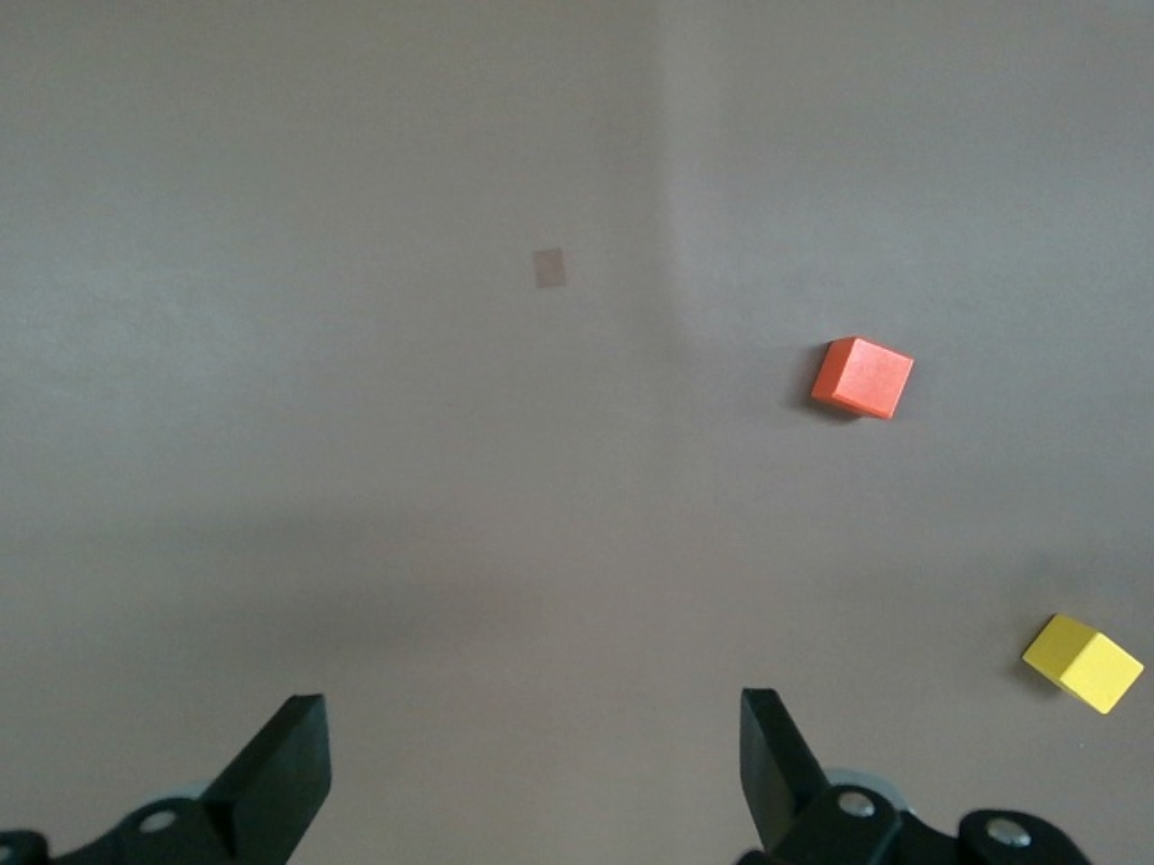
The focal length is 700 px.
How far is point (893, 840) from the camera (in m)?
0.097
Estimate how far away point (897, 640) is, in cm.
58.6
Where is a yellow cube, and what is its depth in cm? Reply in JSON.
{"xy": [1075, 656], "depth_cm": 55.0}
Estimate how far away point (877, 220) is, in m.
0.556
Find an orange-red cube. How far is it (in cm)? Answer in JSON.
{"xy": [862, 373], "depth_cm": 52.0}
